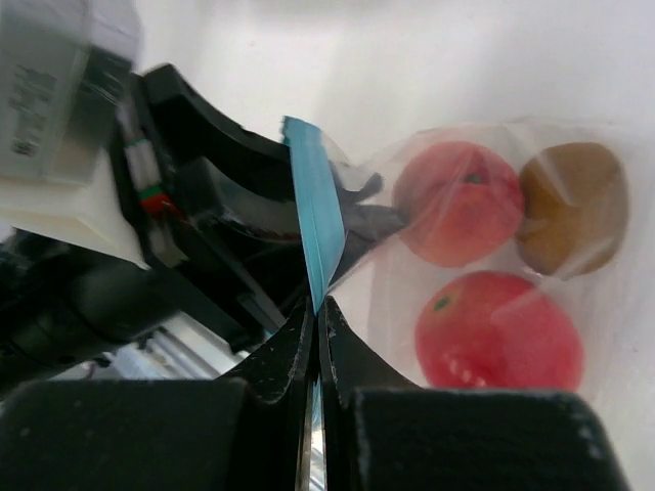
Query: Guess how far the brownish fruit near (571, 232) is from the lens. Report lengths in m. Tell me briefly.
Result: The depth of the brownish fruit near (571, 232) is 0.232 m.
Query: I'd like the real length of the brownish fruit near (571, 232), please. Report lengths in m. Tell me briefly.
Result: The maximum extent of the brownish fruit near (571, 232) is roughly 0.078 m.
